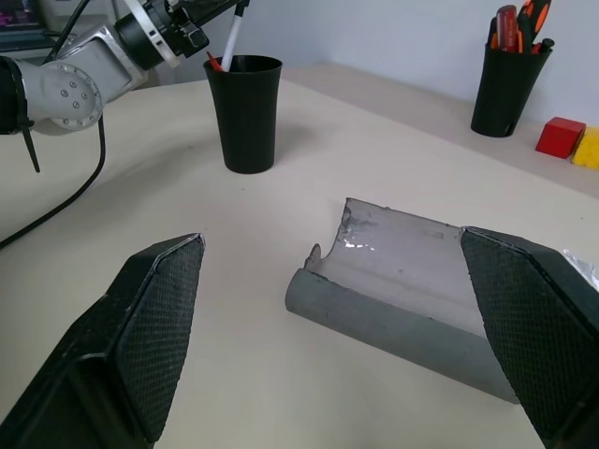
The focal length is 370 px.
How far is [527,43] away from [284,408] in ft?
1.737

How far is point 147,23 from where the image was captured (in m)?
0.322

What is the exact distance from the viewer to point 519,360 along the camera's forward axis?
7.4cm

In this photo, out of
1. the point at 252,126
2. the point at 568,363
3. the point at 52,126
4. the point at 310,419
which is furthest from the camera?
the point at 252,126

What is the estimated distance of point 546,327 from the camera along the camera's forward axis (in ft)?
0.217

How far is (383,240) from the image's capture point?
1.026 feet

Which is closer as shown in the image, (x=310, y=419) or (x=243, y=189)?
(x=310, y=419)

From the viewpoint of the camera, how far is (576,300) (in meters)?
0.061

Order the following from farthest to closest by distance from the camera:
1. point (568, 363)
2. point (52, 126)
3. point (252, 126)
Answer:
1. point (252, 126)
2. point (52, 126)
3. point (568, 363)

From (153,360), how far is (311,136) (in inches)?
18.72

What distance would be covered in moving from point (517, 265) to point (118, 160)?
457 millimetres

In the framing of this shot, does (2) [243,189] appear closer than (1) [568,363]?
No

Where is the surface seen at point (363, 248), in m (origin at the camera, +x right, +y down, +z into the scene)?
(0.057, 0.020, 0.317)

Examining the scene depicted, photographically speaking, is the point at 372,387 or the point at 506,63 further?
the point at 506,63

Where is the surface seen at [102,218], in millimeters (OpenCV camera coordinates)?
(-185, -6, 350)

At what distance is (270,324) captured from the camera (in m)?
0.253

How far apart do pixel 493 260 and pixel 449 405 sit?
16.1cm

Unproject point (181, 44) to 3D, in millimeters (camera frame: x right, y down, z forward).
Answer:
(-107, -167, 340)

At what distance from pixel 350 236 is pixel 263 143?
15.8 centimetres

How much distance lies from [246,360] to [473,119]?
504 millimetres

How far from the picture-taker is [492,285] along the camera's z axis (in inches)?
3.33

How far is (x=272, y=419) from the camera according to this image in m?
0.199

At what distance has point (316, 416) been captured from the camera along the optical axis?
20.1 cm
